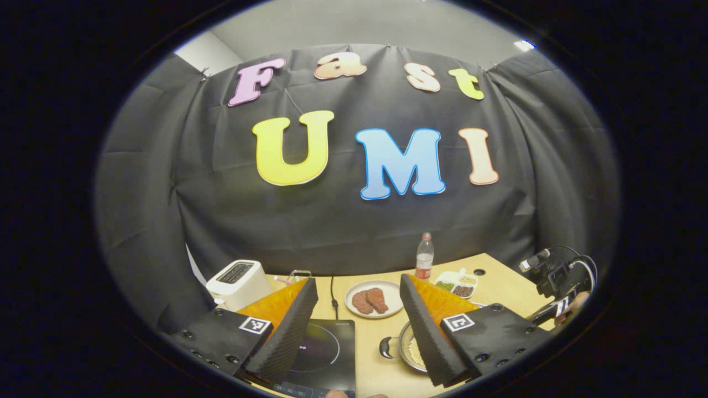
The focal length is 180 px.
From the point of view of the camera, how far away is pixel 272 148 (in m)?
0.608

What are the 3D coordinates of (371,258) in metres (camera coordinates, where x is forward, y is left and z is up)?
(0.669, -0.073, -0.264)

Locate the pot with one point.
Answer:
(404, 344)

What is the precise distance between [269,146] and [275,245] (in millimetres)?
450

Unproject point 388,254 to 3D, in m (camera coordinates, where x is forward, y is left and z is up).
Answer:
(0.665, -0.139, -0.246)

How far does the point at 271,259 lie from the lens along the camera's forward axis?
2.151ft

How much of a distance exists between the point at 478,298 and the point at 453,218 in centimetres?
38.3

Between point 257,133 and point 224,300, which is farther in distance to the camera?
point 257,133

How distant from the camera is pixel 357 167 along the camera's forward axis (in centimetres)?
62.7

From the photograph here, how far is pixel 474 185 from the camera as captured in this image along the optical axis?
620 mm

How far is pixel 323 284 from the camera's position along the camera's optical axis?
0.631 meters

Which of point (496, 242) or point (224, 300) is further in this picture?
point (496, 242)

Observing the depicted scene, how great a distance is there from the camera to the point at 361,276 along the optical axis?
0.677 metres

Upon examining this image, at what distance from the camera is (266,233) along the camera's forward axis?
63.9 centimetres

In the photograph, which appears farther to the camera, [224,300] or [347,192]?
[347,192]

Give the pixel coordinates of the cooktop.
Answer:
(323, 354)

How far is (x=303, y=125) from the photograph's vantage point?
618 mm

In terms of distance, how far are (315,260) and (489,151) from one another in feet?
3.126

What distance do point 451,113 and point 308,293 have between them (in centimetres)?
86.0
